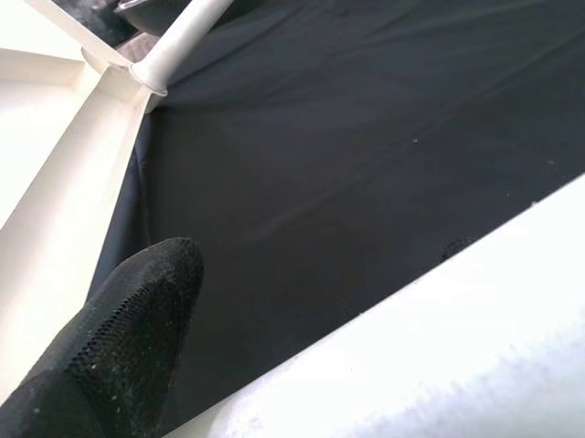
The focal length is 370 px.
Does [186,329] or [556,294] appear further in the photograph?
[186,329]

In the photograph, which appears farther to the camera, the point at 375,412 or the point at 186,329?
the point at 186,329

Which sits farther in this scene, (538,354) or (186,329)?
(186,329)

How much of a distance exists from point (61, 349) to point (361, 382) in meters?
0.050

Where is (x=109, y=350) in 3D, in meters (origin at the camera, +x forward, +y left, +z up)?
(0.061, 0.030, -0.022)

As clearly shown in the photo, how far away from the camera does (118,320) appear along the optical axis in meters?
0.064

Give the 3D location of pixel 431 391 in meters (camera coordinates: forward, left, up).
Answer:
(0.060, -0.022, -0.028)

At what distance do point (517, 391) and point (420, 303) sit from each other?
0.74 inches

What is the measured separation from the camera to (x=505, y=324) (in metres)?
0.060

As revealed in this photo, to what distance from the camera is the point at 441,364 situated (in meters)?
0.061

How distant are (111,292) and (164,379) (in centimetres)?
2.0

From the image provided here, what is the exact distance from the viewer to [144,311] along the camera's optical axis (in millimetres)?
69

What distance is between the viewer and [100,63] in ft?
0.955

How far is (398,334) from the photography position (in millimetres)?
65

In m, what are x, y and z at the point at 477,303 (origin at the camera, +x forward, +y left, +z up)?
(0.063, -0.031, -0.015)

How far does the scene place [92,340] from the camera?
0.060 m

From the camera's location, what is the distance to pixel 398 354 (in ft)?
0.209

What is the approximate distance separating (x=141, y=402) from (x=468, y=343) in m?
0.057

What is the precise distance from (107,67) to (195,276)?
256 millimetres

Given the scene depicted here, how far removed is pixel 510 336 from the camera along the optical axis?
0.060 meters

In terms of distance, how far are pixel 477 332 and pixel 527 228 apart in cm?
2.1
